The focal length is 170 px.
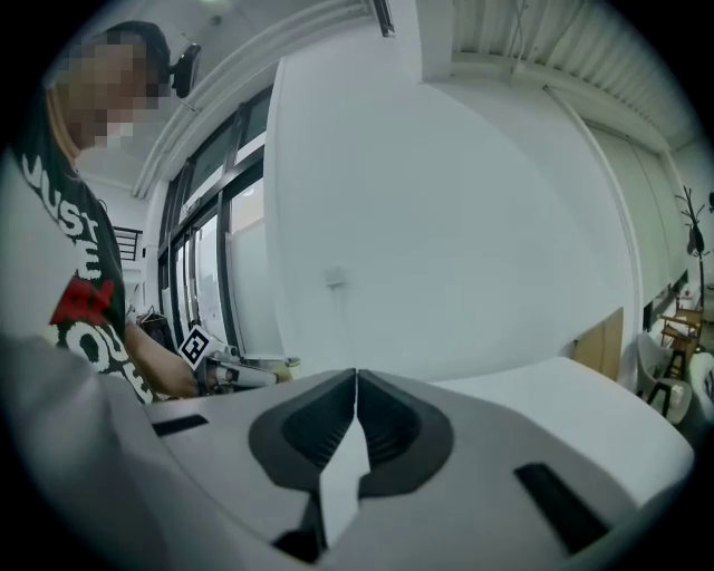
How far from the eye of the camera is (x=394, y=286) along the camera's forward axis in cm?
70.3

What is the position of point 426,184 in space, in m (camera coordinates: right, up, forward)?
(0.298, 0.456, 0.659)

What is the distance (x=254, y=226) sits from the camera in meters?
1.36

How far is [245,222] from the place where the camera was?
1421 millimetres

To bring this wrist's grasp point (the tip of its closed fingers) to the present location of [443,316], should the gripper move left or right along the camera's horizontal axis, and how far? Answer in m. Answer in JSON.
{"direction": "right", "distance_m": 0.351}

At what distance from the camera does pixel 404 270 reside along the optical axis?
2.267 feet

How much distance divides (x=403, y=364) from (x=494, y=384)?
372mm

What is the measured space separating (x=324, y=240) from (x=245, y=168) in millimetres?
1429

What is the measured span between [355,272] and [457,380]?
0.60 meters

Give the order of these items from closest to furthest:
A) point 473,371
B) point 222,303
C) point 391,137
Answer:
1. point 473,371
2. point 391,137
3. point 222,303

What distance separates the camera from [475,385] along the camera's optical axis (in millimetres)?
460

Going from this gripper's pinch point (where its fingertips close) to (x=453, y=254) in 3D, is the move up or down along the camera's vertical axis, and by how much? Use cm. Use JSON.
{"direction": "up", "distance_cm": 18.3}

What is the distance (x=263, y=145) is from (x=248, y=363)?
6.991 ft

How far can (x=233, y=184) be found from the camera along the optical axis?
1394mm

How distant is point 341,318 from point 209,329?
5.980 ft

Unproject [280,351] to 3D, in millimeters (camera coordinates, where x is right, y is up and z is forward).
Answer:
(-648, -537, 1249)

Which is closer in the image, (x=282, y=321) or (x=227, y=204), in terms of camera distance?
(x=282, y=321)

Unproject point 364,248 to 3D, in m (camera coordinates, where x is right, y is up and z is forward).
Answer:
(0.019, 0.169, 0.735)

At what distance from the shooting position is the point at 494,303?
592 millimetres

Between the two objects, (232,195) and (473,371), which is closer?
(473,371)

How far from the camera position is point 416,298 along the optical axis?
678mm

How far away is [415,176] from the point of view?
0.67 metres

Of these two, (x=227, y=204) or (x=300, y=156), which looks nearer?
(x=300, y=156)

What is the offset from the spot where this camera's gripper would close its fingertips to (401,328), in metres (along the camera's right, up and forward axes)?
(0.182, -0.128, 0.589)

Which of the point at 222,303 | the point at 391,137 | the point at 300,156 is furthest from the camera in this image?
the point at 222,303

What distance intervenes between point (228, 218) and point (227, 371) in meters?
1.96

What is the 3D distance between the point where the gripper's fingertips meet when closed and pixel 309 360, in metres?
0.83
